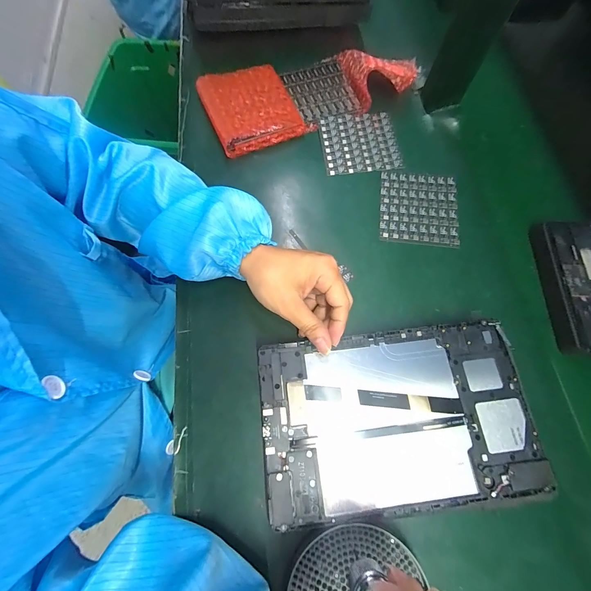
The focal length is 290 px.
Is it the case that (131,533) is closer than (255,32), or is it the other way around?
(131,533)

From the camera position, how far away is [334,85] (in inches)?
16.95

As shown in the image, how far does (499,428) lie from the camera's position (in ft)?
0.853

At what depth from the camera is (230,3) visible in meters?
0.378

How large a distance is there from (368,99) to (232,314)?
1.150 feet

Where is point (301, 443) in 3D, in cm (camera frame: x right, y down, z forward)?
(0.5, 12.9, 25.4)

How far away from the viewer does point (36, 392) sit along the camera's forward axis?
0.212 m

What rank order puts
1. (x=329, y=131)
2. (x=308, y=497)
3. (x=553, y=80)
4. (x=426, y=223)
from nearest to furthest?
(x=308, y=497)
(x=426, y=223)
(x=329, y=131)
(x=553, y=80)

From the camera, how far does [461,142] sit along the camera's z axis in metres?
0.396

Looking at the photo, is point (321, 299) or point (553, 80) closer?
point (321, 299)

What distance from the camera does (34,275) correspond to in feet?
0.780

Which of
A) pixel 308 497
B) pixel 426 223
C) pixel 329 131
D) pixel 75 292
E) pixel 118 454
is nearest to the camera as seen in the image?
pixel 308 497

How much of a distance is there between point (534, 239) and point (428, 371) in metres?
0.231

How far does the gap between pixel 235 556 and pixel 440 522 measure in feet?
0.585

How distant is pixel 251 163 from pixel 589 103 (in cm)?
85.8

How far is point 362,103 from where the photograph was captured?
0.414 metres

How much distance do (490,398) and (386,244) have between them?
189 millimetres

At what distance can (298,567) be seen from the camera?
0.241 metres

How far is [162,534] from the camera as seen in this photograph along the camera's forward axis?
0.243 metres

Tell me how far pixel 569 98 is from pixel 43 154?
3.408ft

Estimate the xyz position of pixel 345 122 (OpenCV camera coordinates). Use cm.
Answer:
(6.9, -24.0, 40.3)

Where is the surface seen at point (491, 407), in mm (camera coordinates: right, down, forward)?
(178, 102, 264)
